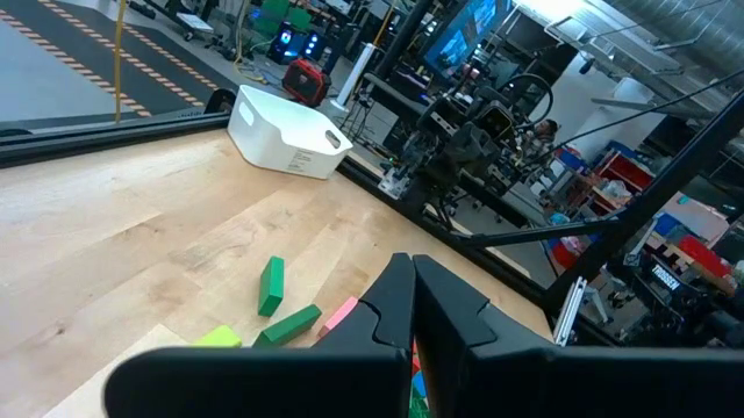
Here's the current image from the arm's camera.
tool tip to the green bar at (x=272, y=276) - 30 cm.
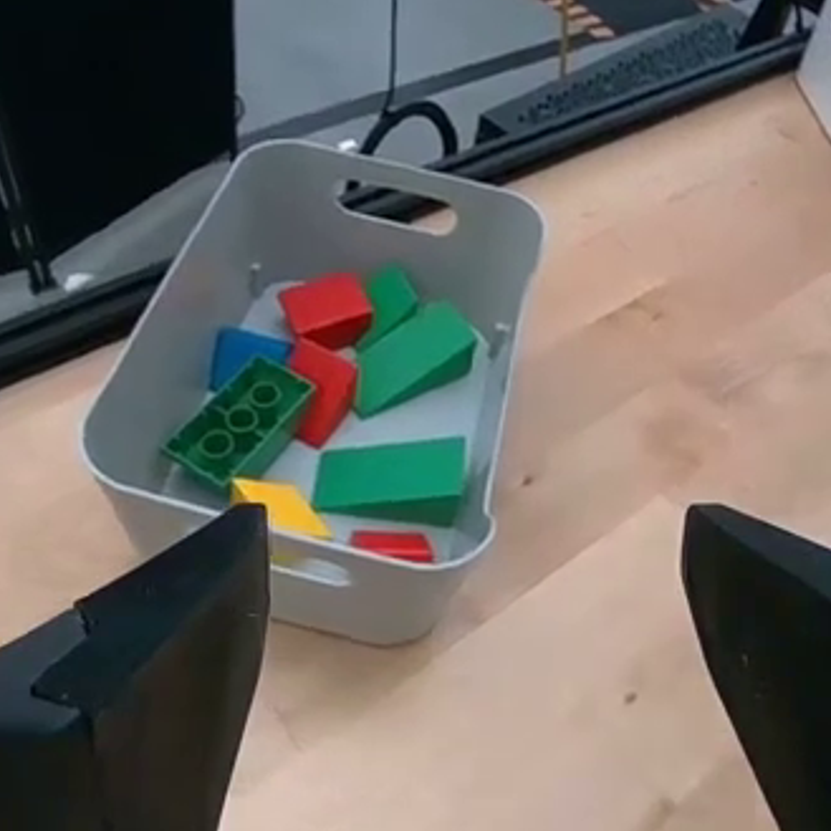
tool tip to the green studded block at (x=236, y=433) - 25 cm.
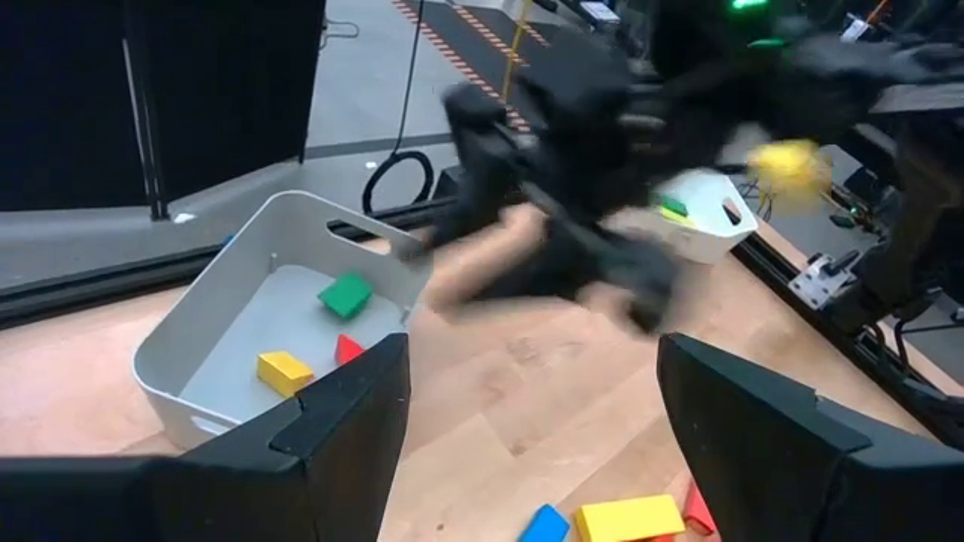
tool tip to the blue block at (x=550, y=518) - 30 cm.
